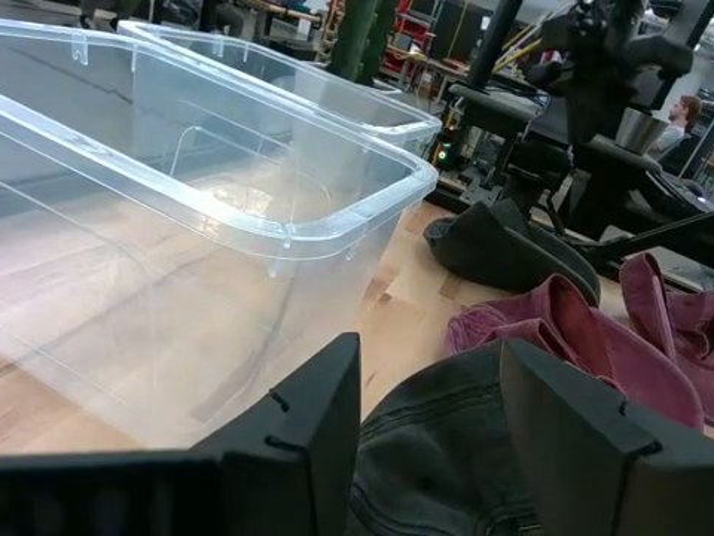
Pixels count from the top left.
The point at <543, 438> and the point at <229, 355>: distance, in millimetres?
Around 170 mm.

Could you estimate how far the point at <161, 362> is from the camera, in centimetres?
Around 23.7 cm.

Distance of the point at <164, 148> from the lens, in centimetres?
Around 48.5 cm.

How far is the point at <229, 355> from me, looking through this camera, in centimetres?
Around 22.5 cm.

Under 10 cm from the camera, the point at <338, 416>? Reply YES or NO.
YES.

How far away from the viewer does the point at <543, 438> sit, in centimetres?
Around 8.2 cm.

